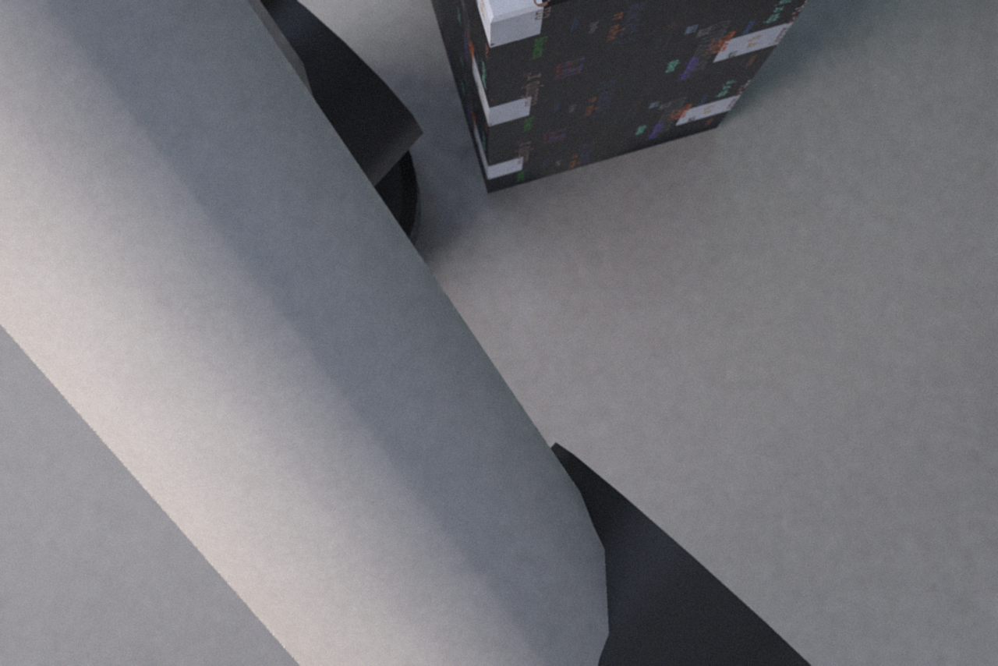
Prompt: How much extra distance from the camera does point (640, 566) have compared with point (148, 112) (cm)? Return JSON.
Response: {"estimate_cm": 5.0}

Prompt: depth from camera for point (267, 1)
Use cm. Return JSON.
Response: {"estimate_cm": 36.0}

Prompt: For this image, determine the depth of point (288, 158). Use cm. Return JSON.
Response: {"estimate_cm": 16.5}

